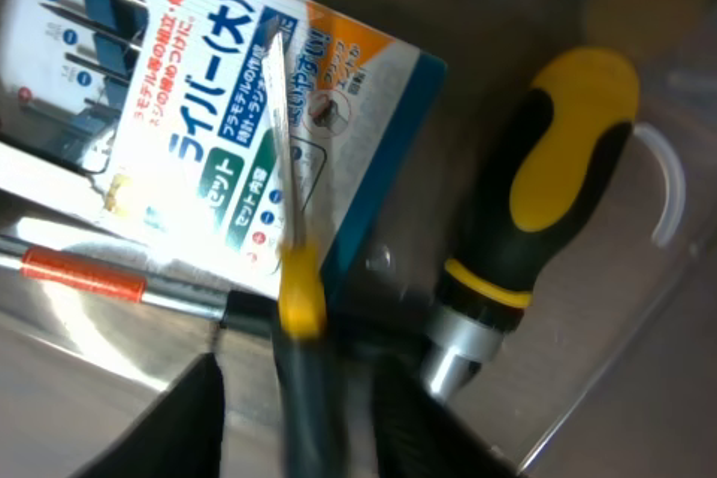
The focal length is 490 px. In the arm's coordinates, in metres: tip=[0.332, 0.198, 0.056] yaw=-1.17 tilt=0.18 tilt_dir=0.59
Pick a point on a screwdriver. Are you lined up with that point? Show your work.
Screwdriver: at (550, 165)
Where the gripper would land: (300, 314)
Error right in the picture ≈ 0.062 m
Error up in the picture ≈ 0.039 m
Picture right, in the arm's axes = (cos(yaw), sin(yaw)) = (cos(-1.17), sin(-1.17)) = (0.390, -0.921)
Picture up, in the arm's axes = (-sin(yaw), cos(yaw)) = (0.921, 0.390)
Move = error right × picture right + error up × picture up = 0.062 × (0.390, -0.921) + 0.039 × (0.921, 0.390) = (0.060, -0.042) m
Goal = tip + move = (0.332, 0.198) + (0.060, -0.042) = (0.392, 0.156) m
Length of the move = √(0.060² + (-0.042)²) = 0.073 m
Lined up (within 0.02 m)? 0.073 ≥ 0.02, so no
